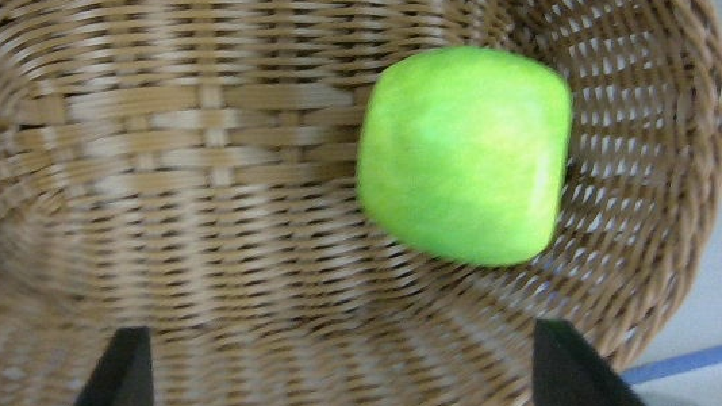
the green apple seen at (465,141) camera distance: 0.210 m
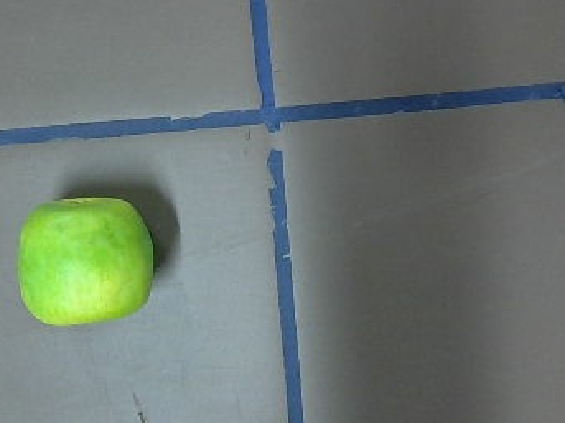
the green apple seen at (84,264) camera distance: 0.422 m
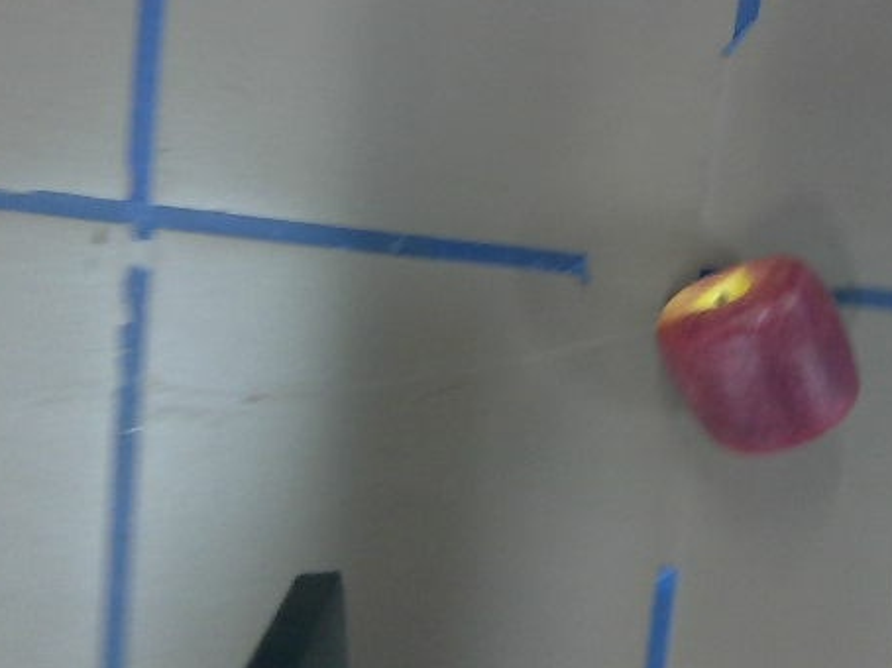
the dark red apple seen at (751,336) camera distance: 0.342 m
